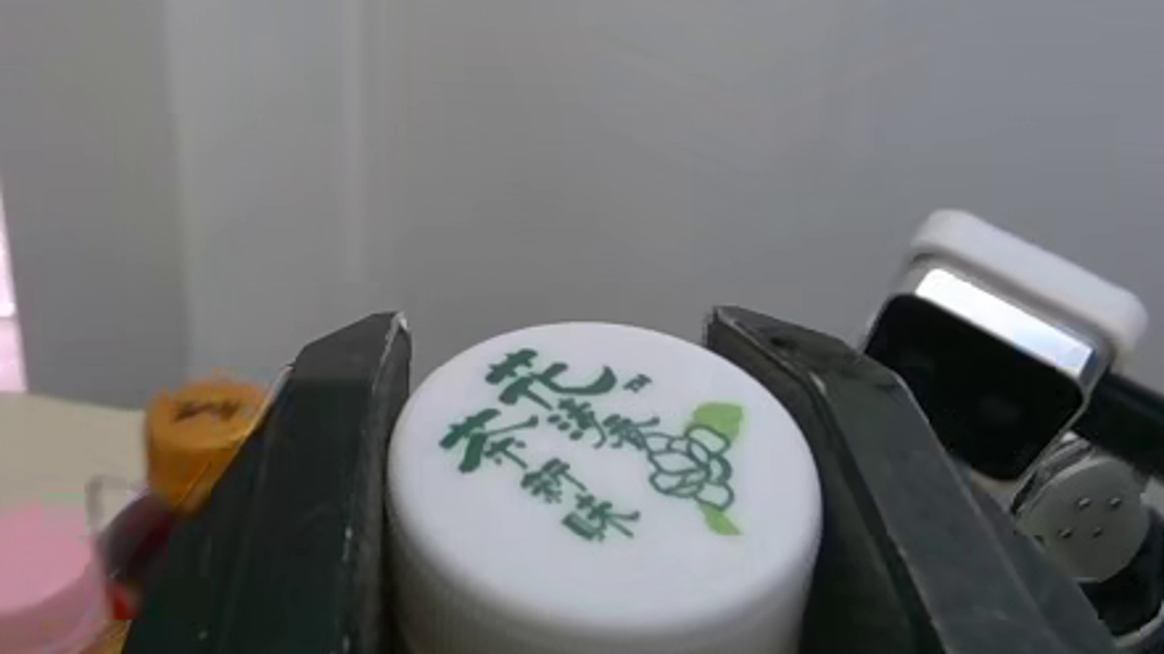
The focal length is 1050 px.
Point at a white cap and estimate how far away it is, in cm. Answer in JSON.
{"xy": [608, 502], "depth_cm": 7.1}
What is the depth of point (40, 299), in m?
1.006
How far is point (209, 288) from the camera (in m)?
0.983
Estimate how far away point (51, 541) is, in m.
0.208
